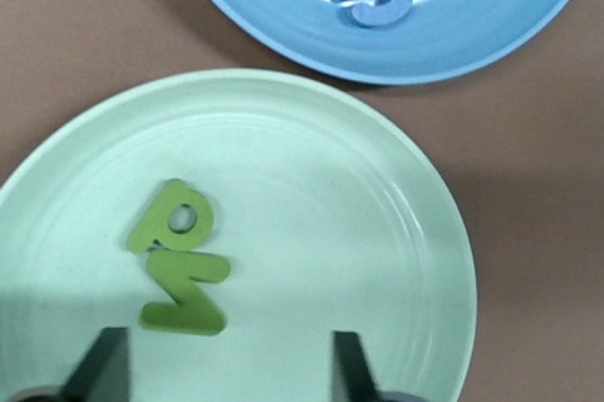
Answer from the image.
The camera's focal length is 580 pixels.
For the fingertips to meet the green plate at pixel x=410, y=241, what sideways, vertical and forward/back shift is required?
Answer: Right by 7.2 cm, up by 1.9 cm and forward by 8.4 cm.
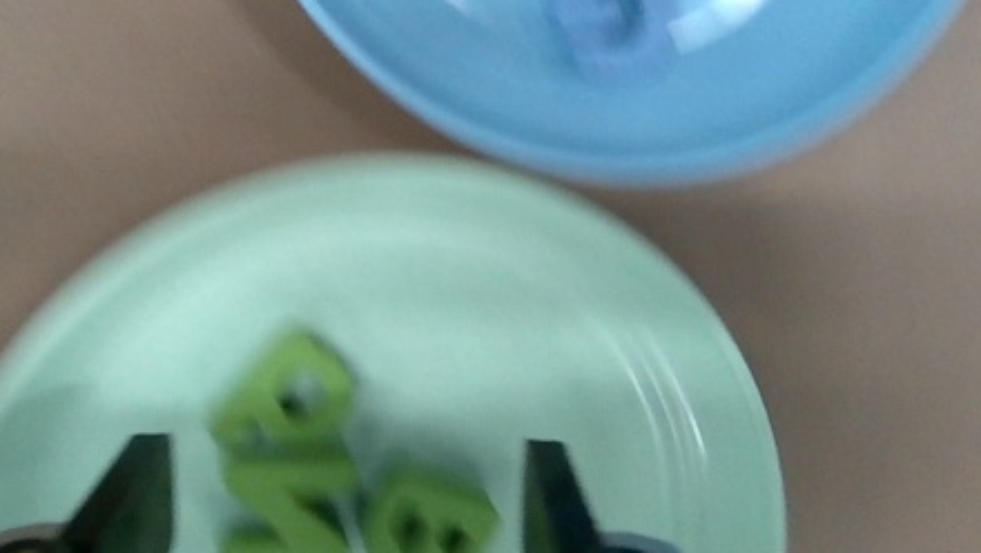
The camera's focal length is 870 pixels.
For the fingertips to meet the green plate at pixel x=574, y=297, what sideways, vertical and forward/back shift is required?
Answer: Right by 5.4 cm, up by 2.6 cm and forward by 5.8 cm.
